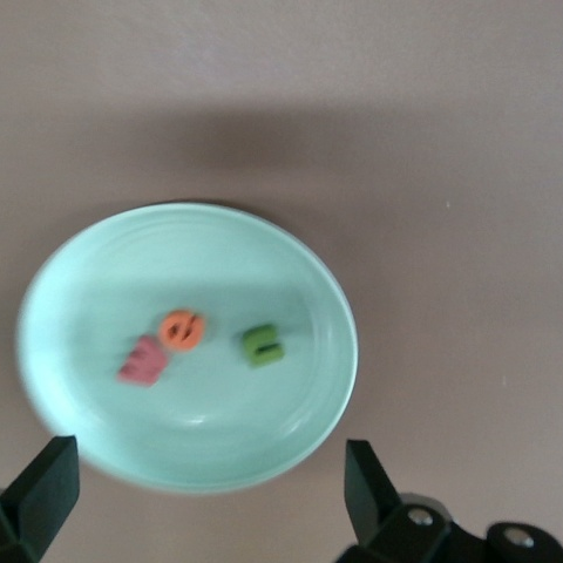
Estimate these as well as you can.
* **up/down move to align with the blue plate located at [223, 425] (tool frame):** 5 cm down.
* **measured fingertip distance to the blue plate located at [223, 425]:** 15 cm.
